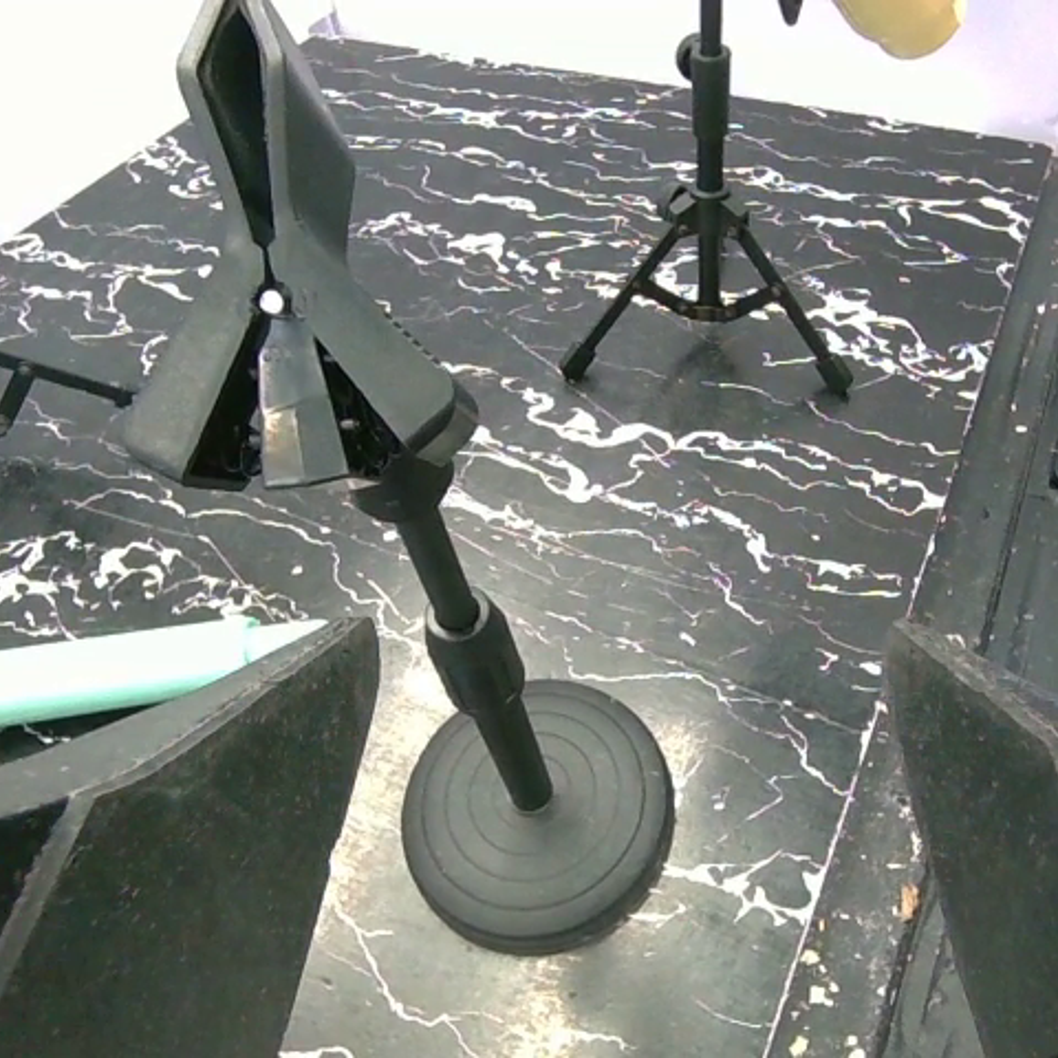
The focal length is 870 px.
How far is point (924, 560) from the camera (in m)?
0.422
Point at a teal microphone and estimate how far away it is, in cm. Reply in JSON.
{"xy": [100, 673], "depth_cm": 37.3}
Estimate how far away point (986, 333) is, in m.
0.520
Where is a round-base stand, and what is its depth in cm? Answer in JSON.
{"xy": [527, 882], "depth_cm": 32.6}
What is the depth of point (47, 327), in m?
0.579
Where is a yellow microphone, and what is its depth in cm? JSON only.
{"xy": [909, 38], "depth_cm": 20.4}
